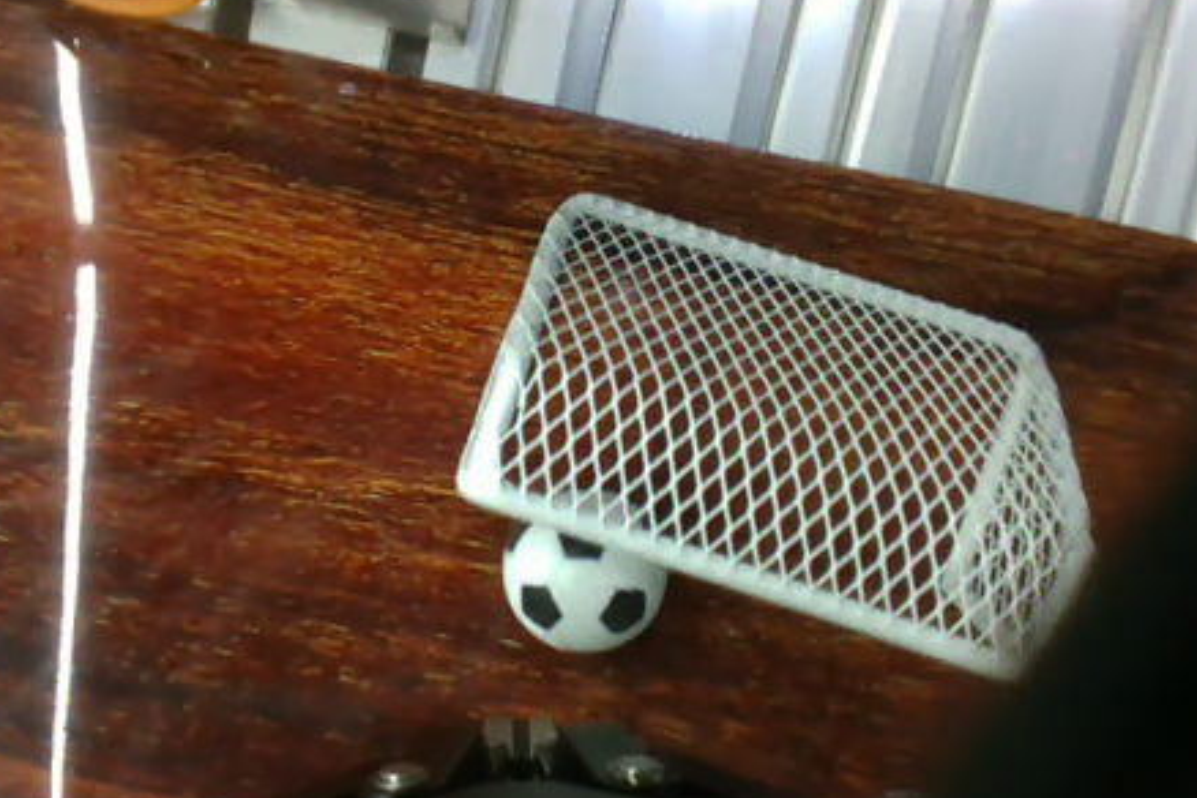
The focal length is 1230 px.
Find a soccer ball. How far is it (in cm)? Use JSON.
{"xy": [583, 588], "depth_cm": 25.2}
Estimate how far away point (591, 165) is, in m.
0.277
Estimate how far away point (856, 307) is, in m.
0.275
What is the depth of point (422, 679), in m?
0.292
